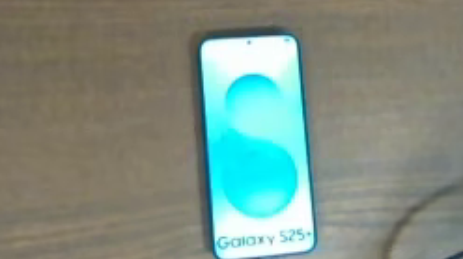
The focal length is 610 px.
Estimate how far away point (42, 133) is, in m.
0.42
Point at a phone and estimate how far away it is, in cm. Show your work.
Location: (252, 73)
Opposite edges: (248, 35), (265, 256)
Size in pixels = sqrt((265 - 248)**2 + (256 - 35)**2) = 222 px
True size ~ 15.8 cm
Distance from the camera = focal length * true size / size in pixels = 610 * 15.8 / 222 = 43.4 cm
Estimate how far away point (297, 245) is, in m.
0.43
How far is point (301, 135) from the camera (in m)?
0.44
